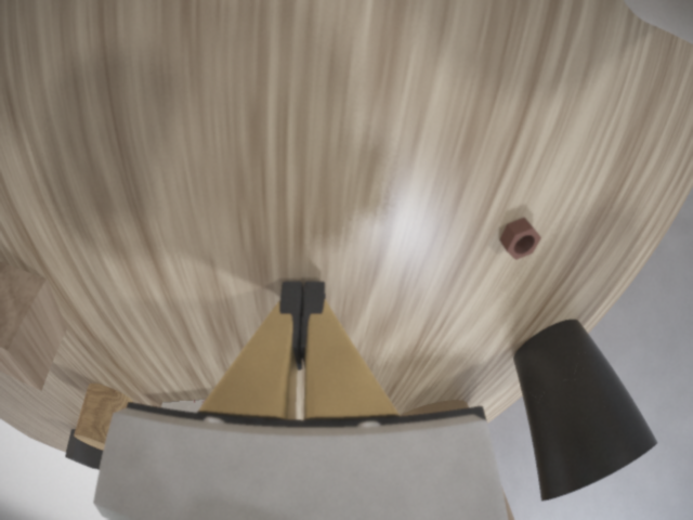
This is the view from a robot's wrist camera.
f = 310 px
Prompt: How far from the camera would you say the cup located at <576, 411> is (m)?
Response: approx. 0.114 metres

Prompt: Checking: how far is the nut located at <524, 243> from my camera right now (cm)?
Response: approx. 10.3 centimetres

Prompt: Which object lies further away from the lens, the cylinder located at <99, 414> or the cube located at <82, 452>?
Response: the cube

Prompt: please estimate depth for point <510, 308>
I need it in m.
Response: approx. 0.136 metres

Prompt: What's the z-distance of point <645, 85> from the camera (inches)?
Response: approx. 2.4 inches

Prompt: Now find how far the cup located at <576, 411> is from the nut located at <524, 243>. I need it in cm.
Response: approx. 9.4 centimetres

